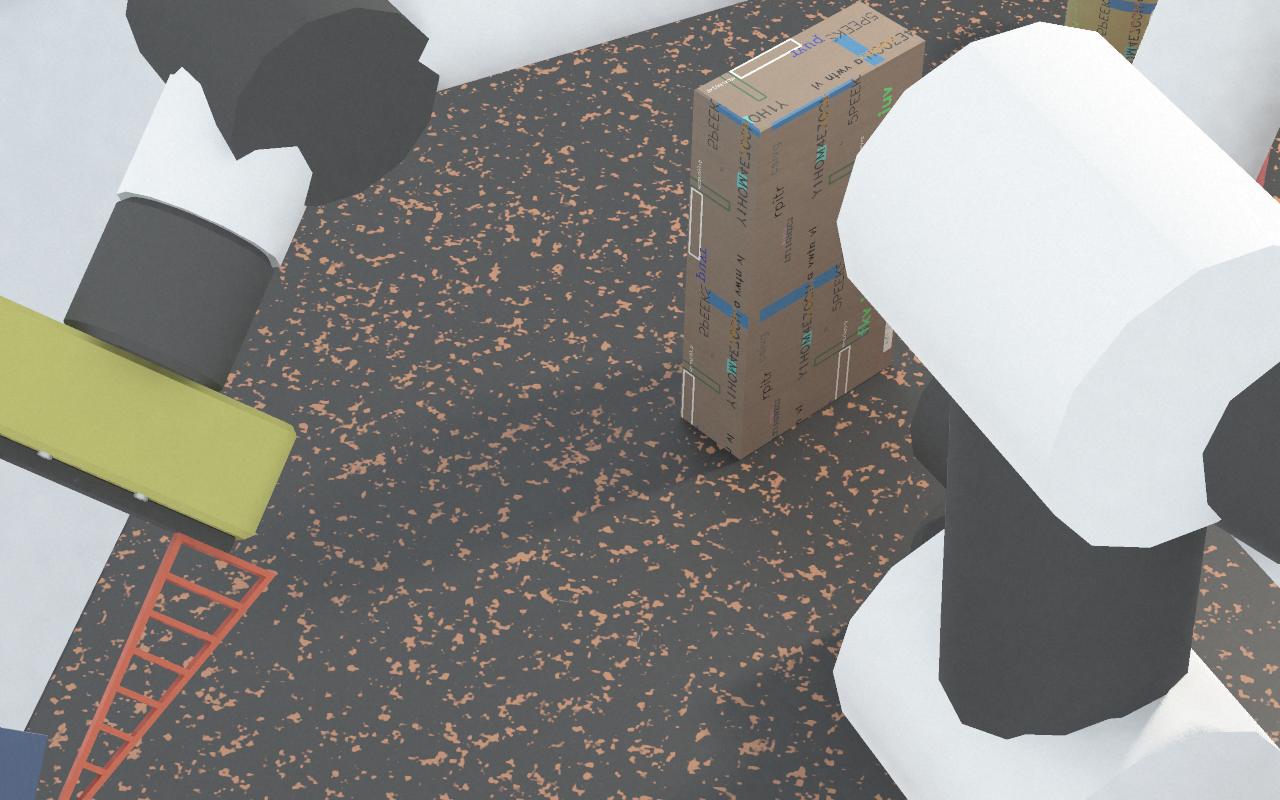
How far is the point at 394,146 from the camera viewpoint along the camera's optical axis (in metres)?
1.033

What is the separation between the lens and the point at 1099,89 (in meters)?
0.876

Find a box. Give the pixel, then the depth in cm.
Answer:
[781, 228], 126.8 cm

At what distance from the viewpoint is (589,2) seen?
3.333ft

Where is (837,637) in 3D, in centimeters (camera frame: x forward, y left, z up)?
(126.3, -8.2, -9.9)

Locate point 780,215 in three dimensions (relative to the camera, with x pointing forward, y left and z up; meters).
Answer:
(1.262, -0.058, 0.077)

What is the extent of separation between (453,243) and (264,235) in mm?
445

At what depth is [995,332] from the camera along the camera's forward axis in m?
0.851

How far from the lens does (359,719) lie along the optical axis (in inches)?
48.14

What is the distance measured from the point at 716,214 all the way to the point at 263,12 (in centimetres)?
32.3

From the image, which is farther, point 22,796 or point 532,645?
point 532,645

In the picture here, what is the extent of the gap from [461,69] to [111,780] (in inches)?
13.63

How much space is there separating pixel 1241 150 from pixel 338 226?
0.506 metres

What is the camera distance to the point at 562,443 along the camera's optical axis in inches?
53.04

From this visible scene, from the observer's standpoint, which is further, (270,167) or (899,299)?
(270,167)

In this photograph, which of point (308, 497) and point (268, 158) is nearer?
point (268, 158)

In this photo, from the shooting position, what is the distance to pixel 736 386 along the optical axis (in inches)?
51.83

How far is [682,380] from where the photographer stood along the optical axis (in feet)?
4.418
